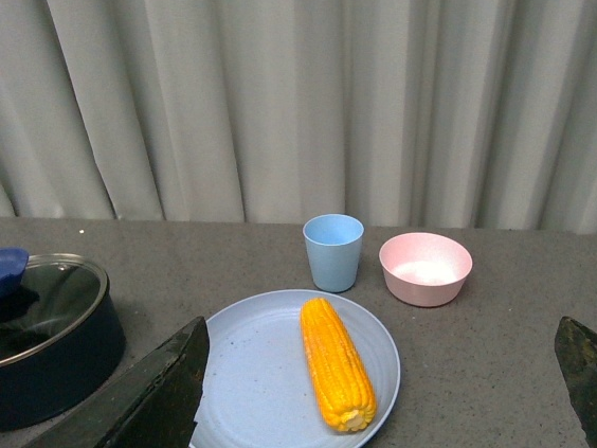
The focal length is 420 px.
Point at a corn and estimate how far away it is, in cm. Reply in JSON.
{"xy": [336, 362], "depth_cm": 39.1}
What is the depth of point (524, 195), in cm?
68.5
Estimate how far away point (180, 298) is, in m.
0.554
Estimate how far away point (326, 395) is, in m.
0.370
